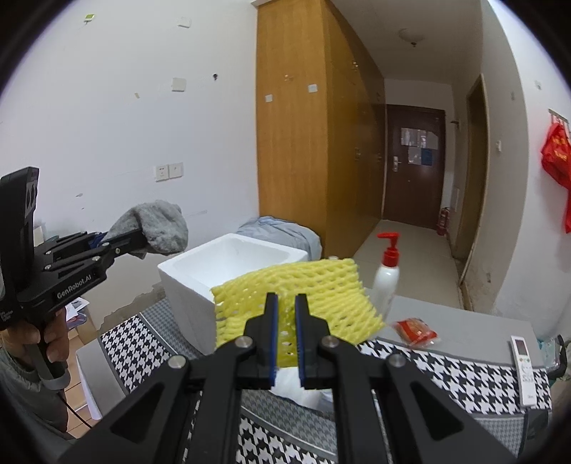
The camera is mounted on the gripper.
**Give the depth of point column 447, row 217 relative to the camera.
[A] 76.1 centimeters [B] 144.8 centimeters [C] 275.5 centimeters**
C

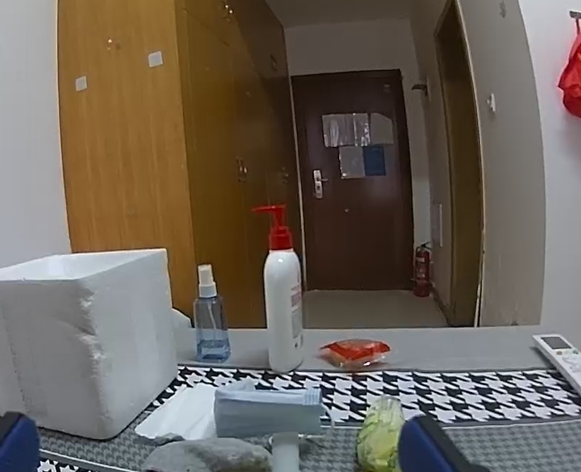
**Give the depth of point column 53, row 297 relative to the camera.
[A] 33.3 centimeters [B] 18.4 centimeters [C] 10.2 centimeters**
A

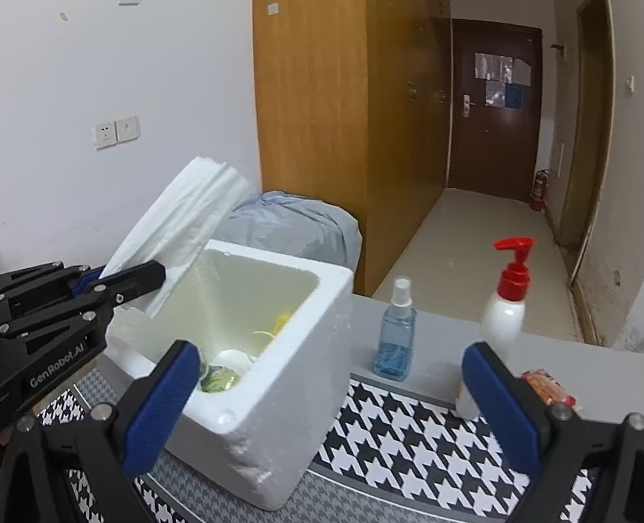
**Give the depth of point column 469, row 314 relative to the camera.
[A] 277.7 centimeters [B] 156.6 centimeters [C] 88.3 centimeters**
B

